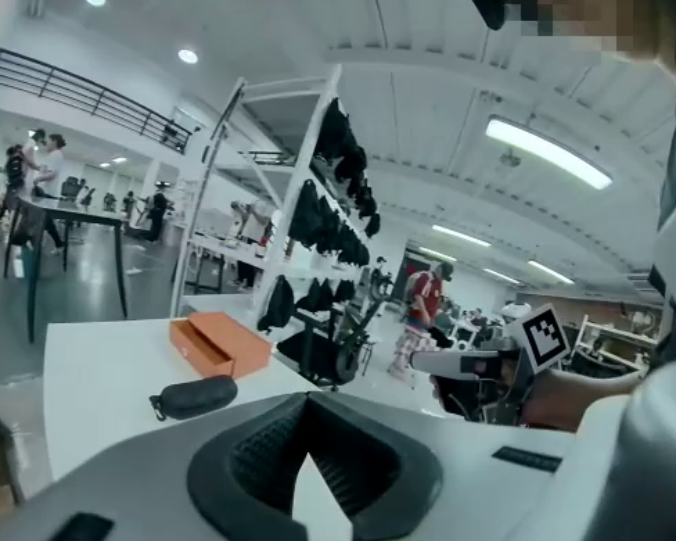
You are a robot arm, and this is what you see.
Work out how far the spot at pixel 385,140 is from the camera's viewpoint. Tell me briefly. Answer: Roughly 2.78 metres from the viewpoint.
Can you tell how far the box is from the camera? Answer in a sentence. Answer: That's 0.45 metres.
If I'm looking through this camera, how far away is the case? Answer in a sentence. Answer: The camera is 0.28 metres from the case.
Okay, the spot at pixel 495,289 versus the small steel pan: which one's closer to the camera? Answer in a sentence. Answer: No small steel pan in view, so I can't say.
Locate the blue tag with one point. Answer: I can't find the blue tag in this picture.
